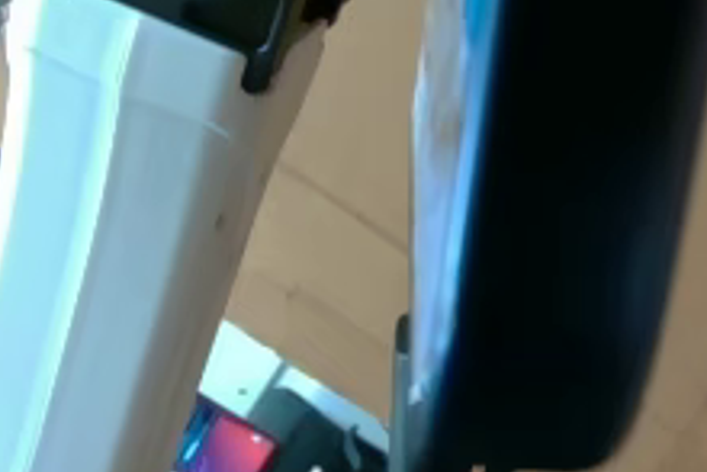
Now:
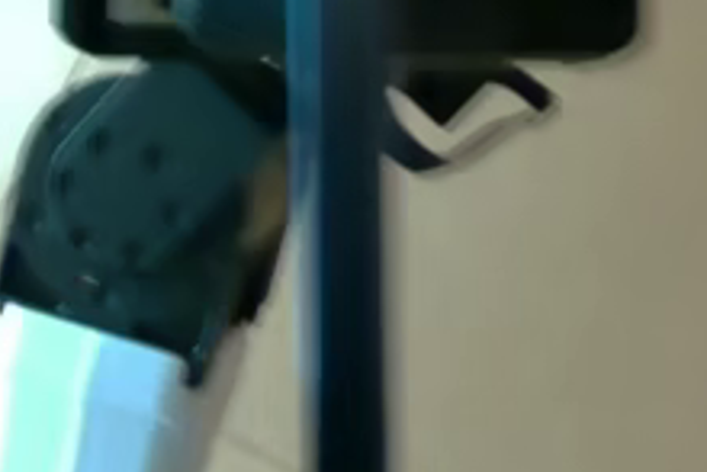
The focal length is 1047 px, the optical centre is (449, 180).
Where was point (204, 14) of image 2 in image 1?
moved
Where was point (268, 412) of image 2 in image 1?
[322, 143]
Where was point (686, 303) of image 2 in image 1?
out of view
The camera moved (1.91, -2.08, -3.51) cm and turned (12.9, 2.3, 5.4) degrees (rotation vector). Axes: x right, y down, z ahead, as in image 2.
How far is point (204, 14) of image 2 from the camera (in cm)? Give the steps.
In image 1: it moved, so can't triangulate
Depth ≈ 14.8 cm
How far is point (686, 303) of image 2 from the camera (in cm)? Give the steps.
In image 1: out of view, so can't triangulate
Depth ≈ 83.5 cm
